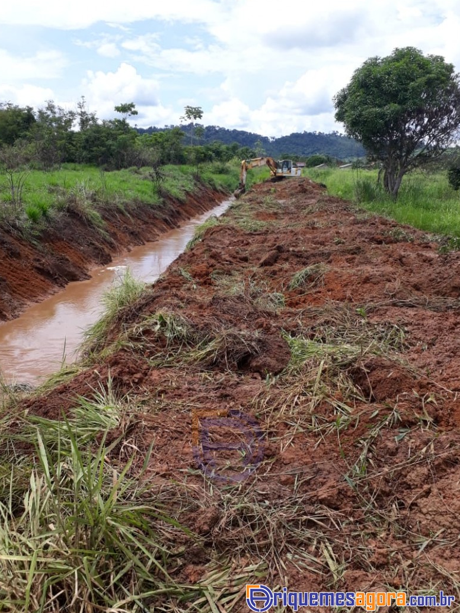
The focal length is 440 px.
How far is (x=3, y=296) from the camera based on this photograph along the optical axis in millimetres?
6945

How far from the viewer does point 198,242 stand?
33.3 ft

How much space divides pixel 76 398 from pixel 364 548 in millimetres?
2250

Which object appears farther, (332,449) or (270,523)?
(332,449)

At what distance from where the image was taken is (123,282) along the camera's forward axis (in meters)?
5.78

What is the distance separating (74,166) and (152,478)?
21.2 m

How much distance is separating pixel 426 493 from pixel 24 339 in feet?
17.8

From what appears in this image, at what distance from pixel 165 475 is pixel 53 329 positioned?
452cm

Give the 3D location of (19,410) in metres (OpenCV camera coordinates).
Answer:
(-1.58, 0.78, 3.30)

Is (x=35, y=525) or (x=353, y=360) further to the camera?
(x=353, y=360)

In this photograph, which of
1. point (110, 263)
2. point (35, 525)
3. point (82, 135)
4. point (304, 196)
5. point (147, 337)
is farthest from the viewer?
point (82, 135)

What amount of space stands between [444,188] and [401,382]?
1373 cm

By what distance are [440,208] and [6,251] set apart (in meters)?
10.4

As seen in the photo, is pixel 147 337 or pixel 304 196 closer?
pixel 147 337

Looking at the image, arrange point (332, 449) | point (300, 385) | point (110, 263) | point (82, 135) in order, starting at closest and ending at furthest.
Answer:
point (332, 449)
point (300, 385)
point (110, 263)
point (82, 135)

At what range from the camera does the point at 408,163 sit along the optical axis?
1318 cm

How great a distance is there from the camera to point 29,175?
1324 centimetres

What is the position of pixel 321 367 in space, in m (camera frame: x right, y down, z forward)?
(0.74, 0.49, 3.56)

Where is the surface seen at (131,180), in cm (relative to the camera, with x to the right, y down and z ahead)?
(-379, -483, 1693)

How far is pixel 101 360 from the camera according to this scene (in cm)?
417

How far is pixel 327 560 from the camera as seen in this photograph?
2113mm

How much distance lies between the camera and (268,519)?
230 cm

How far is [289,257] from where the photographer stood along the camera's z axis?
7.58 meters
